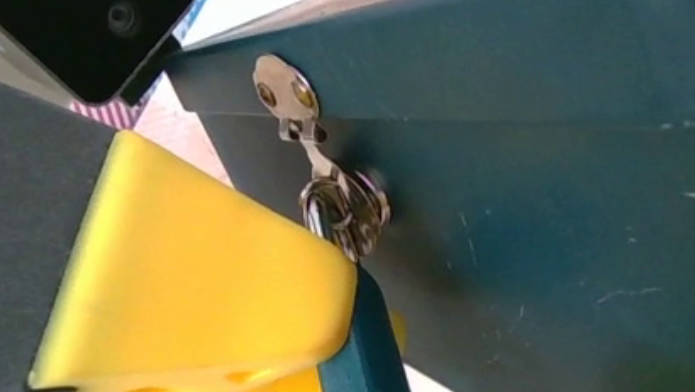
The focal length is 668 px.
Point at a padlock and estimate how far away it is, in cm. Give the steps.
Position in the image: (366, 361)
Opposite edges: (319, 374), (399, 351)
Size in the image = √((399 - 319)² + (374 - 351)²) = 83 px
Actual size ≈ 1.2 cm
Depth = focal length · actual size / size in the image = 668 · 1.2 / 83 = 9.7 cm
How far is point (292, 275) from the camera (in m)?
0.097
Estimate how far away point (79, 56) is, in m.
0.147
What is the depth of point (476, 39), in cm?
6.7
